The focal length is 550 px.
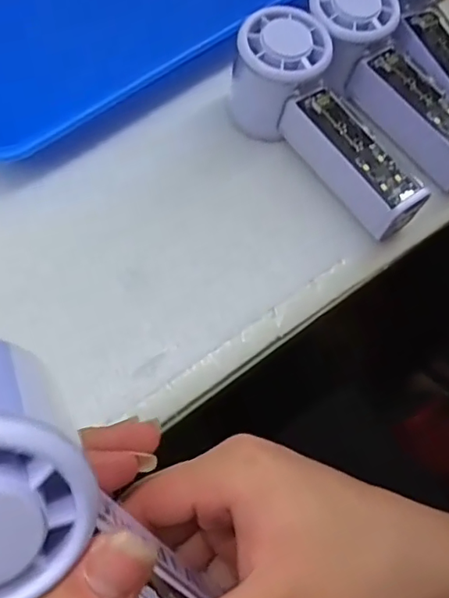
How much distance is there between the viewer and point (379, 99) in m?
0.38

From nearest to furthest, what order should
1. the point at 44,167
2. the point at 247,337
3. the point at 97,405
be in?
the point at 97,405, the point at 247,337, the point at 44,167

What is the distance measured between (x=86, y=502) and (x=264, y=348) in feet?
0.64

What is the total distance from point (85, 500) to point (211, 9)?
0.44m

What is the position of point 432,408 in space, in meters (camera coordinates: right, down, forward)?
(0.350, 0.185, 0.930)

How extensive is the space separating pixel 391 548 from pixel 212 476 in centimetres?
6.9

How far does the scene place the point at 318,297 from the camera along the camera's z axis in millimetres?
336

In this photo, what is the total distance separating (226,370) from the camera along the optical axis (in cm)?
30.7

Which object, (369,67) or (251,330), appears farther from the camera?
(369,67)

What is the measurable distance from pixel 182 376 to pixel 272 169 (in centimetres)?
15.9

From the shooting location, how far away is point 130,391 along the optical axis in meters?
0.29

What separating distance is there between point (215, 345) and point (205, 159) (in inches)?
5.55

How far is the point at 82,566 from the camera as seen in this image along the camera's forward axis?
0.14m

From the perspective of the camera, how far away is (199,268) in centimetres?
33.9

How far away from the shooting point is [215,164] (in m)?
0.38

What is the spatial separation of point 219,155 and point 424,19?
16.7cm

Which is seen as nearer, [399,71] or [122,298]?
[122,298]

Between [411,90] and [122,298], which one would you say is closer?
[122,298]

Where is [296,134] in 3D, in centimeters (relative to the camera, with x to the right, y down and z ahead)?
(4.6, -10.5, 36.2)

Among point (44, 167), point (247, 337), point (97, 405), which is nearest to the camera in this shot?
point (97, 405)

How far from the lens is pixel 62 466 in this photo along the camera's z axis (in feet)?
0.42

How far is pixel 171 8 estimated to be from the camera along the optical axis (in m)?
0.48

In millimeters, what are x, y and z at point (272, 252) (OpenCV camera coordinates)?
(29, -29, 344)
